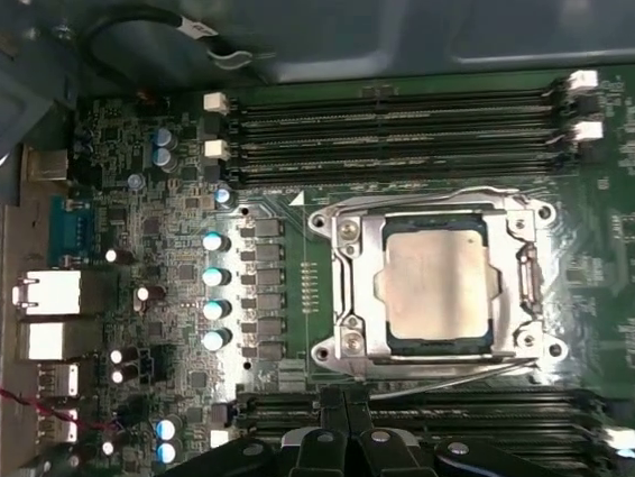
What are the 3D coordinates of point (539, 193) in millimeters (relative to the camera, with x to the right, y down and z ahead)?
(93, -19, 186)

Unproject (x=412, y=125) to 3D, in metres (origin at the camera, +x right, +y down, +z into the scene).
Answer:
(0.040, -0.048, 0.190)

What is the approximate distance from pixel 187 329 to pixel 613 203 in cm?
18.7

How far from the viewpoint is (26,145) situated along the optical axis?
0.176 m

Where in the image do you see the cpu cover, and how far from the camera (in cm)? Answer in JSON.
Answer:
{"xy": [365, 287], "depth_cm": 18.2}

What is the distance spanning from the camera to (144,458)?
0.188 meters

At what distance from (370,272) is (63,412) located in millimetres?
136

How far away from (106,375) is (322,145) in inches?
5.33

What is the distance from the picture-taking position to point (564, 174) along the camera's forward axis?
186 mm

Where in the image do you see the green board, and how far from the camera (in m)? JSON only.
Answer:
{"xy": [150, 185], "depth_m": 0.199}

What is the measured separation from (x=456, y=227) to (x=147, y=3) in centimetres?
13.9

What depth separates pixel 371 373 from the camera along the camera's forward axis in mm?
183

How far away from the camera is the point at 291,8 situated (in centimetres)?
15.2

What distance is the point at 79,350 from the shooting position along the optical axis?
177mm

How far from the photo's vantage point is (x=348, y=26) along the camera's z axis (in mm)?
164

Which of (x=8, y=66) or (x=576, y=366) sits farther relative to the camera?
(x=576, y=366)

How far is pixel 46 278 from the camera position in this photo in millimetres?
168

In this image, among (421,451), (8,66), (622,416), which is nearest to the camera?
(421,451)
